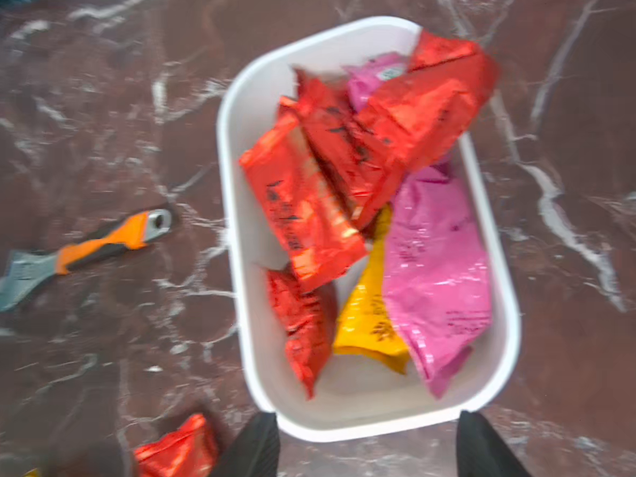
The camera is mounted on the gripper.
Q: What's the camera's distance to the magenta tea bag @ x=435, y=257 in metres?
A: around 0.205 m
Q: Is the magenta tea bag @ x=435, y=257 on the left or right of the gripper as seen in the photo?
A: right
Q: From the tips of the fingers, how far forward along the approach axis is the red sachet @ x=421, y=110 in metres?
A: around 0.141 m
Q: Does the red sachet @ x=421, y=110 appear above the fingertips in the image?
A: yes
